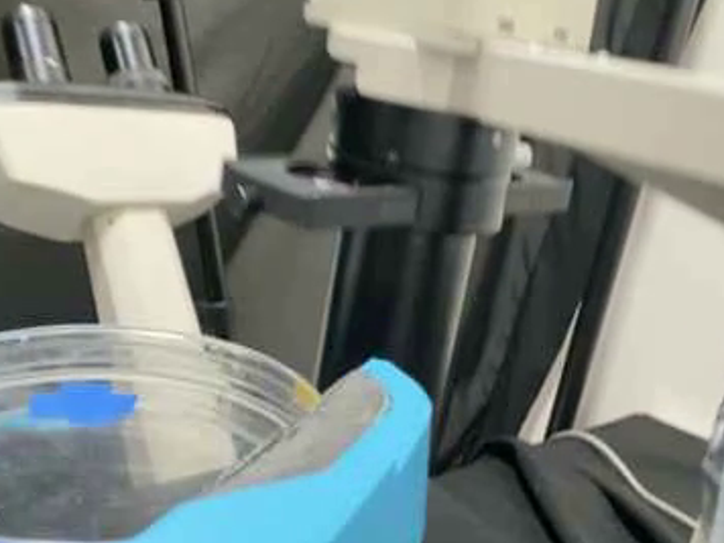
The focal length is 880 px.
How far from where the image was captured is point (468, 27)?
9.56 inches

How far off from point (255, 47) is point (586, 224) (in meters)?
0.45

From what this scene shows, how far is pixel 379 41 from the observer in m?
0.26

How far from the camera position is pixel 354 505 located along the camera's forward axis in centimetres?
8.7

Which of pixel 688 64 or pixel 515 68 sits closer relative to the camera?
pixel 515 68

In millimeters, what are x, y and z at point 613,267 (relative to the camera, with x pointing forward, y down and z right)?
(1020, -4, 289)

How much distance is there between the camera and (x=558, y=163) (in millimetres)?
1075

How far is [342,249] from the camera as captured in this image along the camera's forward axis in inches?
11.38

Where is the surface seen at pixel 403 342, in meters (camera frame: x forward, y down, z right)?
(0.283, 0.023, 0.013)

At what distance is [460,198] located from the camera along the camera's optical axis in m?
0.27

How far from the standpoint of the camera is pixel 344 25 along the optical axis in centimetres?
27.1

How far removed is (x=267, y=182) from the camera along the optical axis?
0.855 feet

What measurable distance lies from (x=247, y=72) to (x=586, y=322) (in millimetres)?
489

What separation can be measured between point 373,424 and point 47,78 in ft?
1.25

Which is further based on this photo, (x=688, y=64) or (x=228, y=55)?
(x=688, y=64)

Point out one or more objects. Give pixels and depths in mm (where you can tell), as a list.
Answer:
- petri dish [17, 470]
- microscope [710, 114]: 199 mm

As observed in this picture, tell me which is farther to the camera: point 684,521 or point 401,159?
point 684,521

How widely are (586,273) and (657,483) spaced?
0.995 feet
